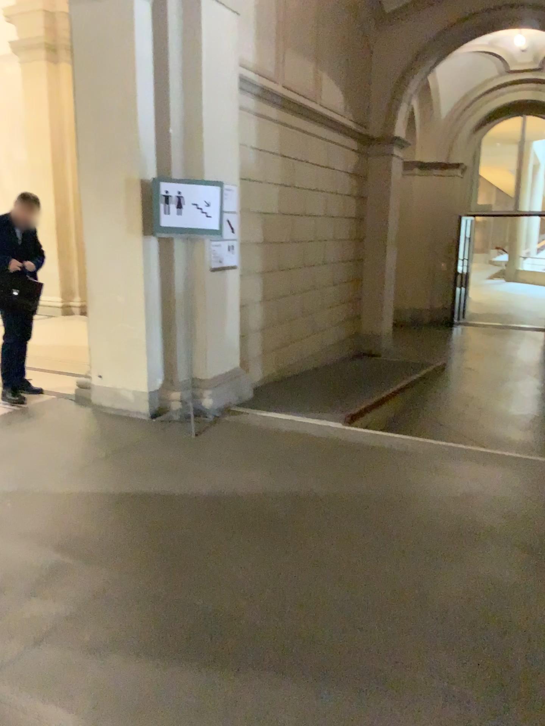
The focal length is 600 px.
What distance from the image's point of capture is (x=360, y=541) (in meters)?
2.95

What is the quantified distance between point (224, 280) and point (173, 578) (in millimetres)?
2718

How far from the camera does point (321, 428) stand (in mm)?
4555

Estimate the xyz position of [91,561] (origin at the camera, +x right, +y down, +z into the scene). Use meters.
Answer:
(-0.83, 0.91, 2.74)

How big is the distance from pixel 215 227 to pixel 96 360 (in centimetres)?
149

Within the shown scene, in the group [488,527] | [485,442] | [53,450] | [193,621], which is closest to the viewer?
[193,621]

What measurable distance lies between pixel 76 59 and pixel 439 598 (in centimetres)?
430

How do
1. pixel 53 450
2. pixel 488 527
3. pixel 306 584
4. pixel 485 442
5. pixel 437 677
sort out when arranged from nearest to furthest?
pixel 437 677 → pixel 306 584 → pixel 488 527 → pixel 53 450 → pixel 485 442

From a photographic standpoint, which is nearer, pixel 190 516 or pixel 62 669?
pixel 62 669

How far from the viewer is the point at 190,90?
4.43 m

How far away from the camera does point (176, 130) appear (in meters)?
4.45

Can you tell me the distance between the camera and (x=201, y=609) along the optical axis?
2408 millimetres

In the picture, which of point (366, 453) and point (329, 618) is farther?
point (366, 453)

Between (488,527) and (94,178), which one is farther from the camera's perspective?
(94,178)

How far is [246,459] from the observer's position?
13.0ft

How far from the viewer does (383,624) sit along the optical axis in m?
2.34

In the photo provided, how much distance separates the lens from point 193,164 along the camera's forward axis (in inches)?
179

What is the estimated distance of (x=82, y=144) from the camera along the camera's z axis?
450cm

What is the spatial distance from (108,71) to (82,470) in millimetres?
2822

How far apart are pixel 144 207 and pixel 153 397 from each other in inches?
57.4

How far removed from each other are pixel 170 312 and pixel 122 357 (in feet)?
1.73

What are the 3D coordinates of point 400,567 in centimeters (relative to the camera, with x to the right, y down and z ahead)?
(57, 93, 273)

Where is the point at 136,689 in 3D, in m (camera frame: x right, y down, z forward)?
(-0.45, 1.09, 2.00)
